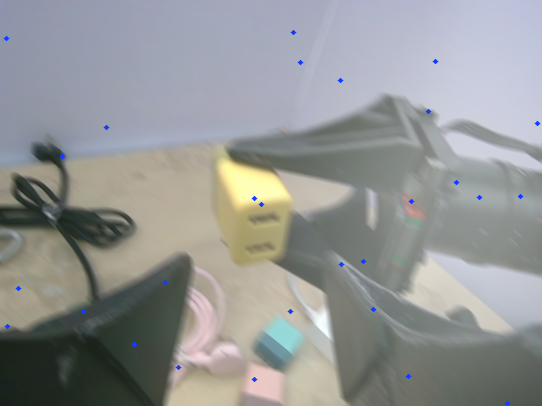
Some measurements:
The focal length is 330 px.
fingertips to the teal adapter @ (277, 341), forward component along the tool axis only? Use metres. Still 0.055 m.
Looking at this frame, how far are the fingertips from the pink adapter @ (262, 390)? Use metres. Approximately 0.238 m.
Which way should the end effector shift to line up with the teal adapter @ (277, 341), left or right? I'm going with right.
